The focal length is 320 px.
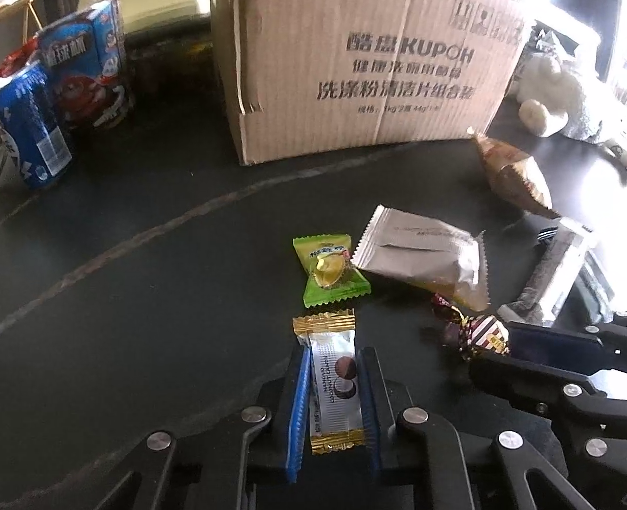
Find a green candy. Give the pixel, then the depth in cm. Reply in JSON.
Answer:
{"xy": [330, 269], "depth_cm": 14.7}

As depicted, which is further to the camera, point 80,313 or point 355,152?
point 355,152

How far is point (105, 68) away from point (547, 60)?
516 mm

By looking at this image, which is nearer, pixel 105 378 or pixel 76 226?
pixel 105 378

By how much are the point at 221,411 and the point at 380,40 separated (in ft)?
0.709

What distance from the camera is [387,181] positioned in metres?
0.210

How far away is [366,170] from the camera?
0.217 m

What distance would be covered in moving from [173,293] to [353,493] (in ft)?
0.414

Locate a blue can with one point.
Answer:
[31,134]

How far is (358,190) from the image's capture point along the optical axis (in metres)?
0.202

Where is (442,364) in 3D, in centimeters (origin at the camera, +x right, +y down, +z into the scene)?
(6.0, 5.1, 13.2)

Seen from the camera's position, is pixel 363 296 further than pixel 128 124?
No

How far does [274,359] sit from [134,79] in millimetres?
309

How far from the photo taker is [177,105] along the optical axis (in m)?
0.277

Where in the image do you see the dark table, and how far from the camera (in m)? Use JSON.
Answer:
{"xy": [133, 262], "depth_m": 0.161}

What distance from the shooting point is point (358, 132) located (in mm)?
216

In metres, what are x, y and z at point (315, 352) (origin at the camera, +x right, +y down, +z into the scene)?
(0.001, 0.039, 0.121)

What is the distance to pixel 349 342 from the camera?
12.4cm

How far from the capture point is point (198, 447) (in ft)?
0.216

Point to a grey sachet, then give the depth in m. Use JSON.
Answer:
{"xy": [424, 251], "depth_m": 0.145}

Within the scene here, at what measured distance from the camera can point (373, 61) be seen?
16.9 cm
